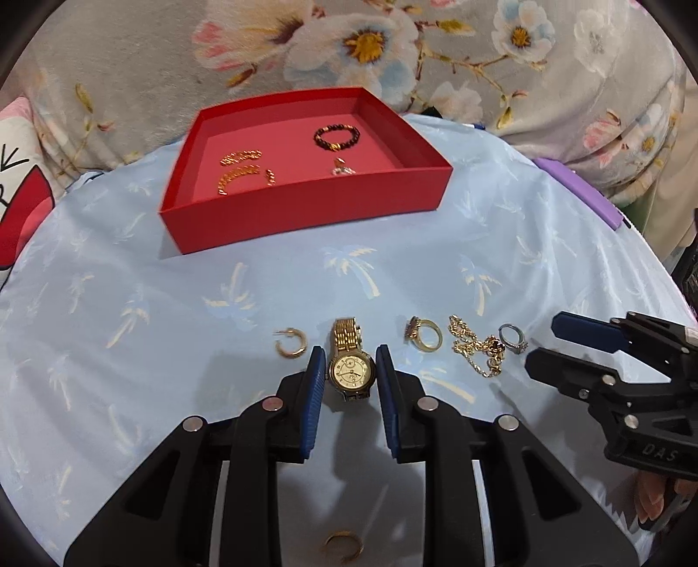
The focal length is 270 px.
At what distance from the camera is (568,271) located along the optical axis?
217 mm

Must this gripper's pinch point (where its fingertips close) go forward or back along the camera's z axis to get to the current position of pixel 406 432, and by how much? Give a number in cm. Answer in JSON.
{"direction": "back", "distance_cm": 6.1}

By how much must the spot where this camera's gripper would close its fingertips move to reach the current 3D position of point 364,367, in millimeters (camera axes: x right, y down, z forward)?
(7, 5, -8)

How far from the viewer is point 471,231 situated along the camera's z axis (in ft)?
0.785

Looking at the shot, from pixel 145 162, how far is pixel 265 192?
1.014ft

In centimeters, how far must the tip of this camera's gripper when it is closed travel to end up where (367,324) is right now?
3.6

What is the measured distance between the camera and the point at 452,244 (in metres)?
0.222

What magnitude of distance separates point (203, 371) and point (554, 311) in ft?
0.859

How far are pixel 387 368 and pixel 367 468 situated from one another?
56 millimetres

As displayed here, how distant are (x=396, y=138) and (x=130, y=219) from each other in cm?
32.2

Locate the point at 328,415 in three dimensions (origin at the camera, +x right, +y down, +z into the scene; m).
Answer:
(-0.011, 0.067, 0.125)

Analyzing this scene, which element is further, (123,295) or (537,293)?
(537,293)

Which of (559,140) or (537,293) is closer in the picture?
(537,293)

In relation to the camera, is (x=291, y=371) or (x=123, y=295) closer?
(x=291, y=371)

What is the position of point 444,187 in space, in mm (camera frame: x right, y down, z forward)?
(87, -88, 225)

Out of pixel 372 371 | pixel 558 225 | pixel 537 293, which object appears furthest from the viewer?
pixel 558 225

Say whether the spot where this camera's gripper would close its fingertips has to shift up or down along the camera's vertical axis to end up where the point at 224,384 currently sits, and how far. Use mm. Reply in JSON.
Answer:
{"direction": "down", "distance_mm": 21}

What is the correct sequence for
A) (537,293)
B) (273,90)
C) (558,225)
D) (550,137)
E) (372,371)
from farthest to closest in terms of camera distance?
(550,137)
(273,90)
(558,225)
(537,293)
(372,371)

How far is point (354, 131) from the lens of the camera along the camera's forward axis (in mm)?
320

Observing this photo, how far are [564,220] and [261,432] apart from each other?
1.419 feet

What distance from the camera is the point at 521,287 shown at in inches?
7.63

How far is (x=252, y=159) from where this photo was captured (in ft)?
0.913

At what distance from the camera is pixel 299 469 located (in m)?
0.104

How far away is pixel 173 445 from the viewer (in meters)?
0.054

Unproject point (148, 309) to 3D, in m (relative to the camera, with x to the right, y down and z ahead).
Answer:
(-0.146, 0.019, 0.155)

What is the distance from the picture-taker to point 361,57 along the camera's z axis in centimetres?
31.8

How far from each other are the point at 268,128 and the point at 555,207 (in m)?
0.445
